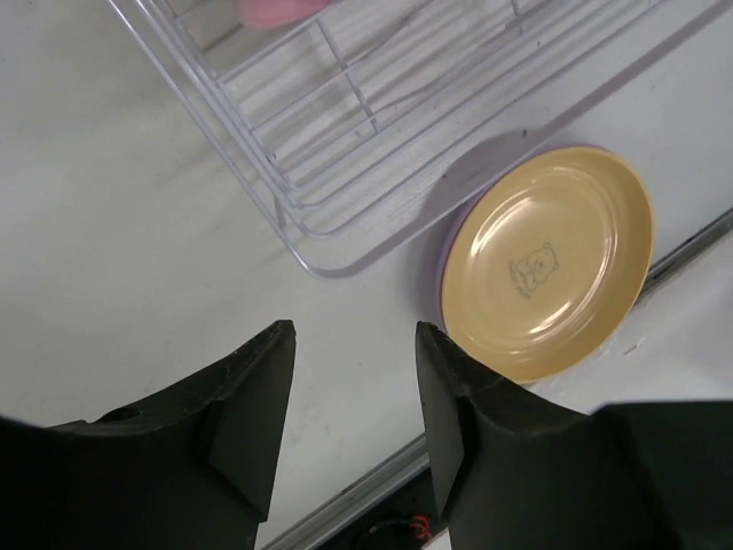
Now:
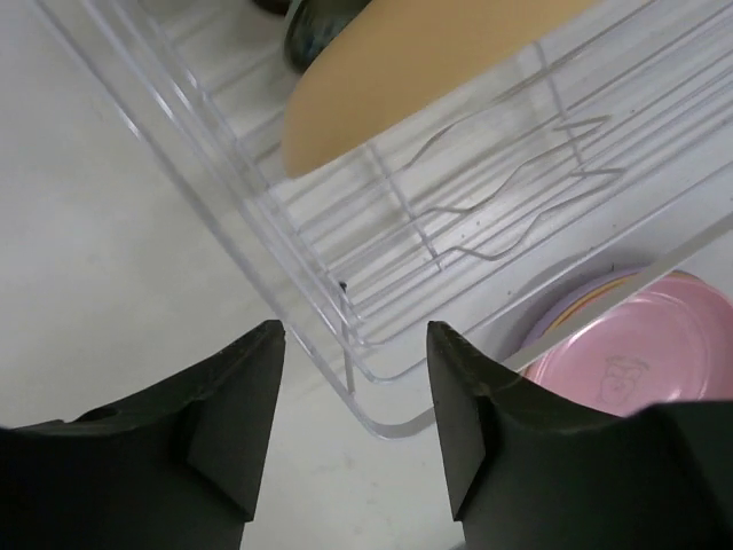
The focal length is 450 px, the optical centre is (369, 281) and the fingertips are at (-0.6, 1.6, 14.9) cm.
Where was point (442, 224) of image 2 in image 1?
[380, 83]
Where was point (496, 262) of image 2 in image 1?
[434, 115]
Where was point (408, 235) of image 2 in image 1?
[342, 96]
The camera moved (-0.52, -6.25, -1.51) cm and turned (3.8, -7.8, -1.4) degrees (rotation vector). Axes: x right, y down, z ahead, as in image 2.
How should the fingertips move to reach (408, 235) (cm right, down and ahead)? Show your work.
In image 1: (342, 96)
Lens distortion: small
With the camera's turn undone = (342, 96) rotated by (-3.8, 7.8, 1.4) degrees = (407, 130)
Parallax in y = 130 - 235 = -105 px
Pixels from centre = 130 - 281 = -151 px
Depth = (focal length * move down - pixels from centre * move ahead) / parallax = (450 * (-6.25) - (-151) * (-1.51)) / (-105) = (-2812.5 - 228.01) / (-105) = -3040.51 / (-105) = 29.0 cm
Right of the camera = (x - centre x) * depth / focal length = (408 - 369) * 29.0 / 450 = 2.5 cm
Down from the camera = (y - centre y) * depth / focal length = (235 - 281) * 29.0 / 450 = -3.0 cm
Offset = (right, down, depth) - fingertips = (2.5, -3.0, 29.0) - (-0.6, 1.6, 14.9) = (3.1, -4.6, 14.1) cm
Between the fingers? no
